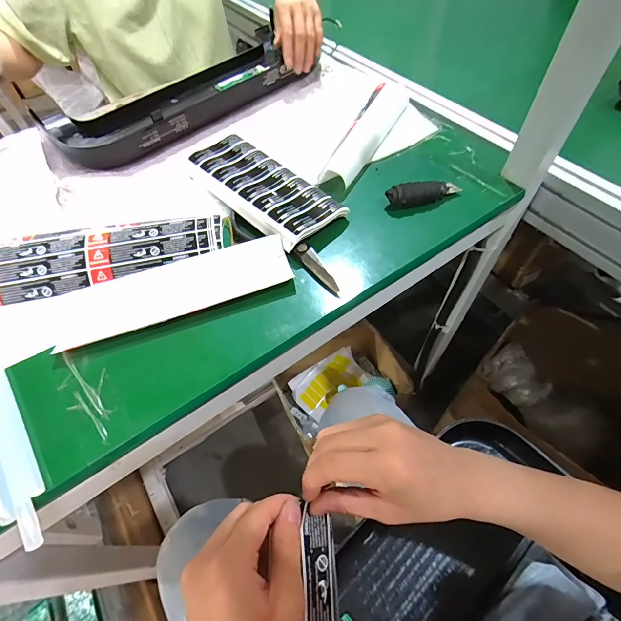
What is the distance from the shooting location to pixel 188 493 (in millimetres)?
1027

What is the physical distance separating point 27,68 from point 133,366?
0.75 metres

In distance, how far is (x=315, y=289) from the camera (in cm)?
38.0

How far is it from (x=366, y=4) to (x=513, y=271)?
1013mm

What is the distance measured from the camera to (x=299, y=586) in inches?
8.33

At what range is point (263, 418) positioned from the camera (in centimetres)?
112.7

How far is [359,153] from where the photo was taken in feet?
1.58

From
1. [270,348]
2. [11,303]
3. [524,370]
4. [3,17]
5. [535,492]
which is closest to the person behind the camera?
[535,492]

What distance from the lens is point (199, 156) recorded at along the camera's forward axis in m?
0.48

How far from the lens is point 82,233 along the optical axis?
16.04 inches

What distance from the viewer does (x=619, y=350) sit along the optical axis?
30.21 inches

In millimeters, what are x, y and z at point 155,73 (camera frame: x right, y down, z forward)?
(-337, -518, 770)

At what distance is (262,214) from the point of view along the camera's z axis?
41.3cm

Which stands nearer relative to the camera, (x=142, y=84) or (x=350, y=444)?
(x=350, y=444)

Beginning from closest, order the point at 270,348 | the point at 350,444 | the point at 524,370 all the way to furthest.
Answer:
the point at 350,444
the point at 270,348
the point at 524,370

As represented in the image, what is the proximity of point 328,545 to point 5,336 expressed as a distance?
378 mm

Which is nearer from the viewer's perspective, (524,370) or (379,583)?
(379,583)

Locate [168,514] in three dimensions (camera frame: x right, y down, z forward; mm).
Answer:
(-368, 527, 911)

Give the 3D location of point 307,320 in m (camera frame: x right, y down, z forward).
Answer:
(-0.003, 0.011, 0.362)

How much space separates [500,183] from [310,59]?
36.9 centimetres

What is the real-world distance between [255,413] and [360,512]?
922 mm

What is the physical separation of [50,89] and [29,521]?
7.285 ft

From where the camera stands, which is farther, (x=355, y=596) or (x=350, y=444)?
(x=355, y=596)
